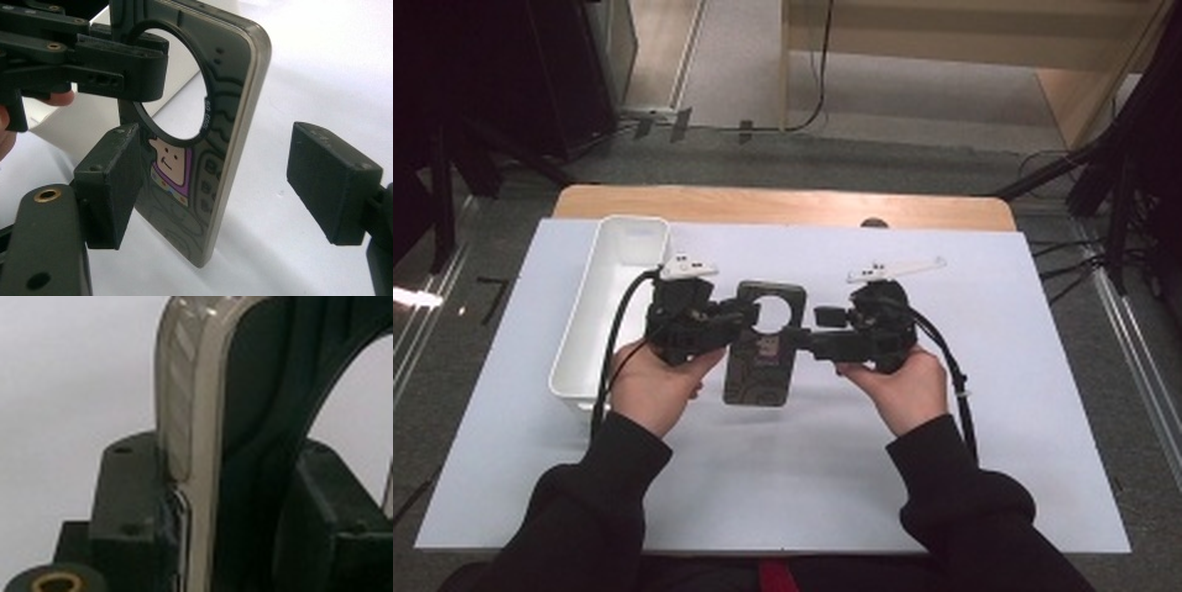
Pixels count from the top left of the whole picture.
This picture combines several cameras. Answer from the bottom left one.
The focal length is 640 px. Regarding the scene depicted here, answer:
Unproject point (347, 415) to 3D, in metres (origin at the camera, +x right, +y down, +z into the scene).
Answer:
(0.077, -0.014, 0.340)

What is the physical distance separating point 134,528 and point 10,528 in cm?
18.0

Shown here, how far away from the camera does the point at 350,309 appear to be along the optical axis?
0.285 feet

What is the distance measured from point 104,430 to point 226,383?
0.707ft

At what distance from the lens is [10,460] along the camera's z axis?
0.27 meters

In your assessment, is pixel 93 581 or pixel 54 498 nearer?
pixel 93 581

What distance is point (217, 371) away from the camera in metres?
0.08

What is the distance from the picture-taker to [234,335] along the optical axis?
0.08 m

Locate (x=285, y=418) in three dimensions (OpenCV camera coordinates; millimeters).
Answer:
(11, -3, 86)

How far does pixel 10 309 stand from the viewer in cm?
31.7

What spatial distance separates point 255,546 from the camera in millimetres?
89

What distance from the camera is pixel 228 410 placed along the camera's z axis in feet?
0.26

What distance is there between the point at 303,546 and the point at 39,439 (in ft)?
0.69

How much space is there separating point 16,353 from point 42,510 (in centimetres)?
8.6

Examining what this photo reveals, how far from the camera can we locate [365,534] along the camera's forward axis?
0.08 metres
